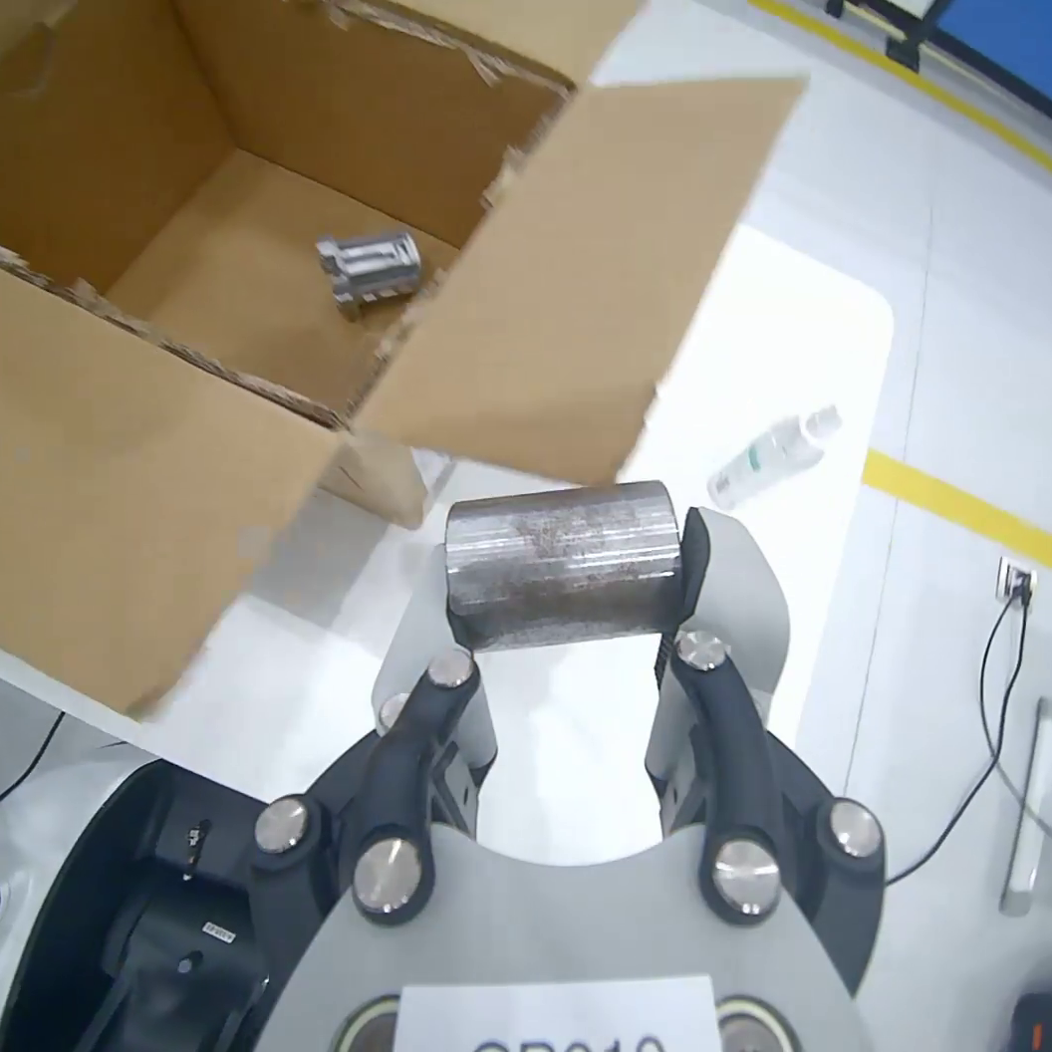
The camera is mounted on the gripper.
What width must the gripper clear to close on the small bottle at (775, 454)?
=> Roughly 3.3 centimetres
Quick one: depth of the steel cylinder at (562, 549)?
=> Roughly 10.8 centimetres
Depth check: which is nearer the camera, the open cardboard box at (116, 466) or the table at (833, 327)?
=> The open cardboard box
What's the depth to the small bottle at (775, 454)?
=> Roughly 30.7 centimetres
